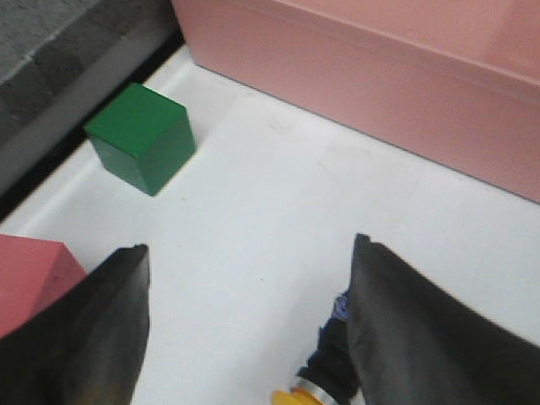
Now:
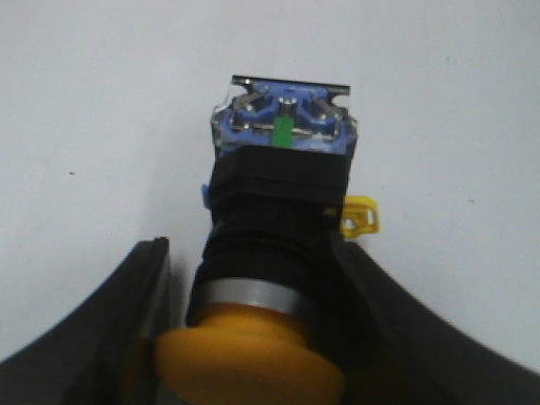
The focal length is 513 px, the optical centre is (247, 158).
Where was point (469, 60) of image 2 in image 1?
[501, 294]
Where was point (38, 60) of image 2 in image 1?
[261, 203]
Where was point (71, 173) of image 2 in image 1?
[261, 279]
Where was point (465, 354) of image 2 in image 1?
on the gripper
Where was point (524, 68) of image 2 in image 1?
[532, 313]
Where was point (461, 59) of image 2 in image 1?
[497, 292]
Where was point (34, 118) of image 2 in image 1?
[252, 240]
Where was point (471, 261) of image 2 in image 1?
out of view
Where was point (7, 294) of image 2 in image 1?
[223, 334]
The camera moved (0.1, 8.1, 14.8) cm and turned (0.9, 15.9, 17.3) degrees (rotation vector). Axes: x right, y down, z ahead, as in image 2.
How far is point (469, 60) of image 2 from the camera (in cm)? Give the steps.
In image 1: (501, 294)
Lens distortion: small
Corrected for the turn = (501, 294) rotated by (-0.9, -15.9, -17.3) degrees = (370, 235)
Disparity in y = 235 - 60 = 175 px
Pixels from centre = 235 - 158 = 77 px
Depth = (focal length × move down - pixels from centre × move ahead) / disparity = (513 × 8.1 - 77 × 14.8) / 175 = (4155.3 - 1139.6) / 175 = 3015.7 / 175 = 17.2 cm
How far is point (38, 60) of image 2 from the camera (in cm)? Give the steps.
In image 1: (261, 203)
Lens distortion: small
Corrected for the turn = (261, 203) rotated by (-0.9, -15.9, -17.3) degrees = (133, 228)
Disparity in y = 228 - 60 = 168 px
Pixels from centre = 228 - 158 = 70 px
Depth = (focal length × move down - pixels from centre × move ahead) / disparity = (513 × 8.1 - 70 × 14.8) / 168 = (4155.3 - 1036) / 168 = 3119.3 / 168 = 18.6 cm
